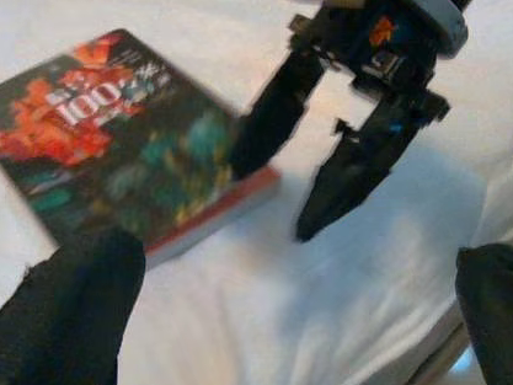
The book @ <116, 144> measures 0.15 m across.
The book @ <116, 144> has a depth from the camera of 0.34 m.
